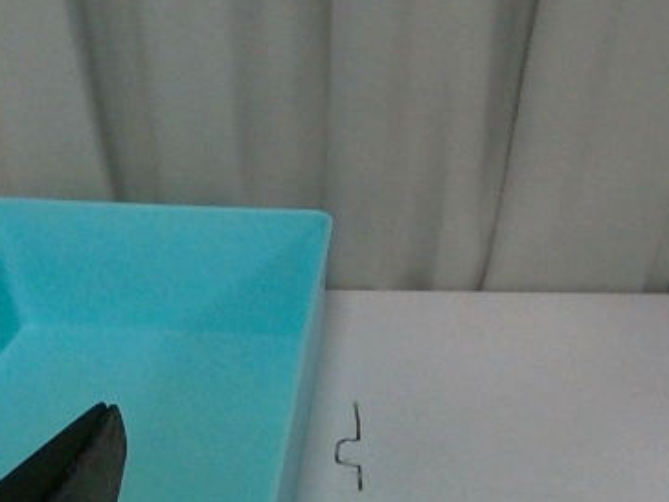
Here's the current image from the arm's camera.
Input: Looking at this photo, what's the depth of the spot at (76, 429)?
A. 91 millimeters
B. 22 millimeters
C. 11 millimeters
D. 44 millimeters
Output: A.
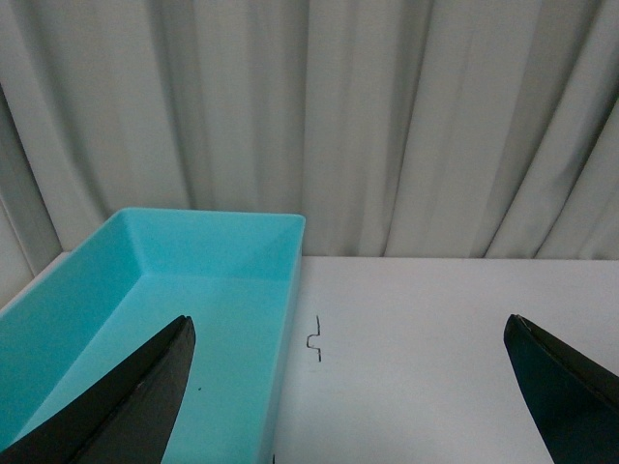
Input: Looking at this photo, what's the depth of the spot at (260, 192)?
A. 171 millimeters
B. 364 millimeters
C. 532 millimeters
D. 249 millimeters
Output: C.
